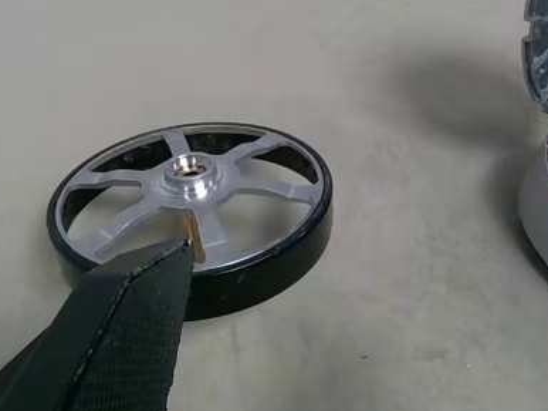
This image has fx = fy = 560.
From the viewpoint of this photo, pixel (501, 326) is 171mm away.
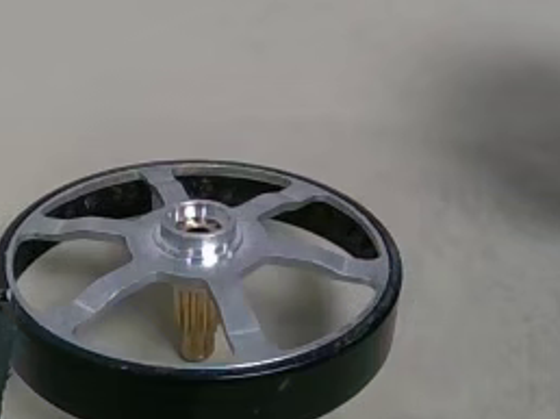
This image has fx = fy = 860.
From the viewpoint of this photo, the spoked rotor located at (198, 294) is 158mm away.
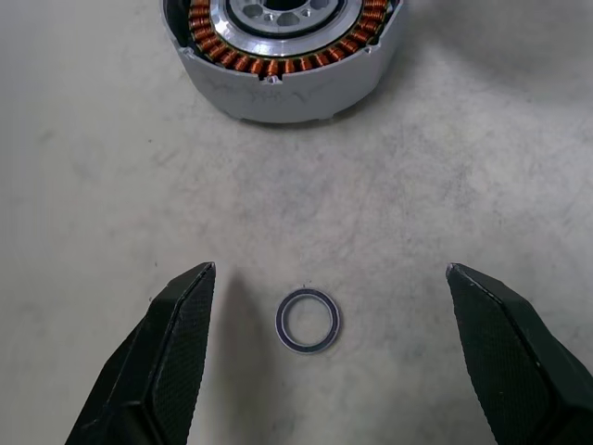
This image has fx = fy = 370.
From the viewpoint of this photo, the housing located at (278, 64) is 131mm away.
